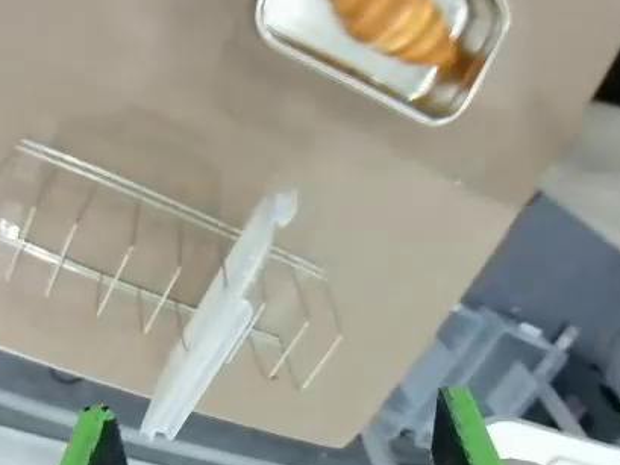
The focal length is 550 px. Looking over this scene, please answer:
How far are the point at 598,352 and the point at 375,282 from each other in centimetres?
185.2

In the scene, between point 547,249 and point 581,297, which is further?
point 581,297

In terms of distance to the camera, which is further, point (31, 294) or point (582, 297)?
point (582, 297)

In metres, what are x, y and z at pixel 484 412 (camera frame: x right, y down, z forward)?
(0.644, 0.648, 1.885)

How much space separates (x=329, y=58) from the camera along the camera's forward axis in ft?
1.47

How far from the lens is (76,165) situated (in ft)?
1.42

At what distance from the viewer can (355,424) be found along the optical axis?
2.073 ft

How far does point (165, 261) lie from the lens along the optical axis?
489 mm

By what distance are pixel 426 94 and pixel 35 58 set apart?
1.088 ft

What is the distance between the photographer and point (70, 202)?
44.3cm

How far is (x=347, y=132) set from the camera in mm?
479

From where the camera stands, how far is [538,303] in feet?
5.87

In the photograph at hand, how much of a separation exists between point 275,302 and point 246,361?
0.07 m

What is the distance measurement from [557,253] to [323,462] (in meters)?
1.14

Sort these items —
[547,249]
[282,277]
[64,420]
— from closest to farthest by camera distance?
[282,277] < [64,420] < [547,249]

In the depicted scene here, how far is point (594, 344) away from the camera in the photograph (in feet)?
6.43

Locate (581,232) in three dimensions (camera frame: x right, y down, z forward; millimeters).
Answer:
(907, -16, 1706)

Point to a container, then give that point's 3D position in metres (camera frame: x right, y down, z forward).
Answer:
[476,58], at (0.137, -0.145, 0.430)
